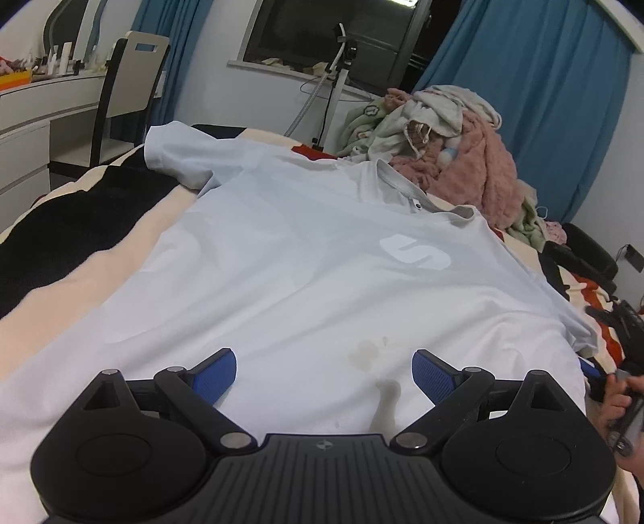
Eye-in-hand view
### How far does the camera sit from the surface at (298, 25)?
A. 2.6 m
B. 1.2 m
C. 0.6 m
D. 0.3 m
B

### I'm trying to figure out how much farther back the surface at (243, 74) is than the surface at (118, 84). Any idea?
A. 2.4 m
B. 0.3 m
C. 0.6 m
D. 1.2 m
C

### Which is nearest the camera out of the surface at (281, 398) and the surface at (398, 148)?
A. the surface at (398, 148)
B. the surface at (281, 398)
B

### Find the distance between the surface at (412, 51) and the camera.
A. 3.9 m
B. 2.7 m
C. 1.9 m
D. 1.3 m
D

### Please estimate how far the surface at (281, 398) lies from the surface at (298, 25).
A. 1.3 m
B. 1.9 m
B

